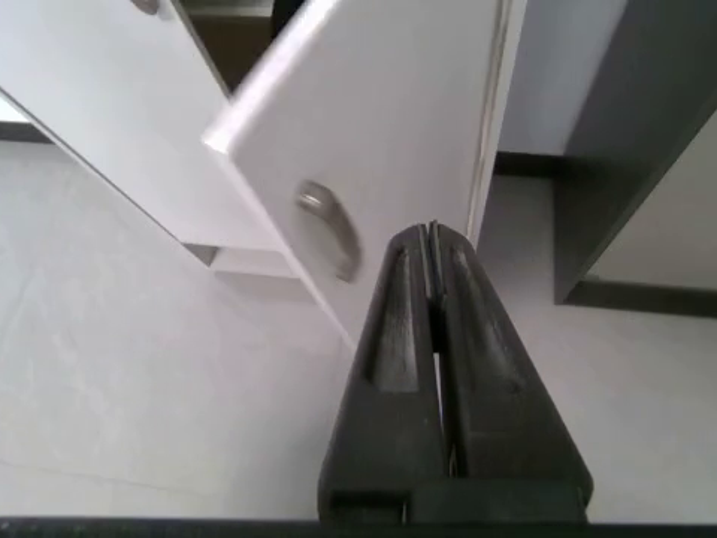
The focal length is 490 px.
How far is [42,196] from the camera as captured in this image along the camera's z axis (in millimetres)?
1255

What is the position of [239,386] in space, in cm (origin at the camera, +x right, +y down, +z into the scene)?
(-23.5, 23.5, 99.5)

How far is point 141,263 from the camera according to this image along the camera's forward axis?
1135mm

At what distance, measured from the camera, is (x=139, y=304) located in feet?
3.602

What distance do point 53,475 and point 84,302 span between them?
356 millimetres

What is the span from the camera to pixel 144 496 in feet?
3.175

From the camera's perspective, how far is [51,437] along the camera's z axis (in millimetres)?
1041

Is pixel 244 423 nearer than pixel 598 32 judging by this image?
No

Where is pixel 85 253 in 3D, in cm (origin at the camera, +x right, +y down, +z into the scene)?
(-62.8, -3.7, 117.3)

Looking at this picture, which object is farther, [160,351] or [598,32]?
[160,351]

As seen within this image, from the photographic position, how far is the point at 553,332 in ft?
3.067

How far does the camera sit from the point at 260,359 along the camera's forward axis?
1.006 m

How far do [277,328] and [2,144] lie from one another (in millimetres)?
896

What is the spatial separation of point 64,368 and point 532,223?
1039mm

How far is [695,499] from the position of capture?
0.809 meters

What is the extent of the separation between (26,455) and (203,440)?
38.2 cm
